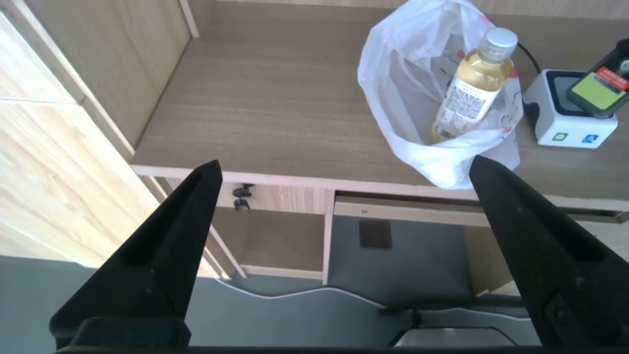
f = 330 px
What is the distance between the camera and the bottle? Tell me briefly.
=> That's 15.9 in.
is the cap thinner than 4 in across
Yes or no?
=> Yes.
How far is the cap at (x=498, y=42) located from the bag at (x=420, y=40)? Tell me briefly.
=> I get 9.4 in.
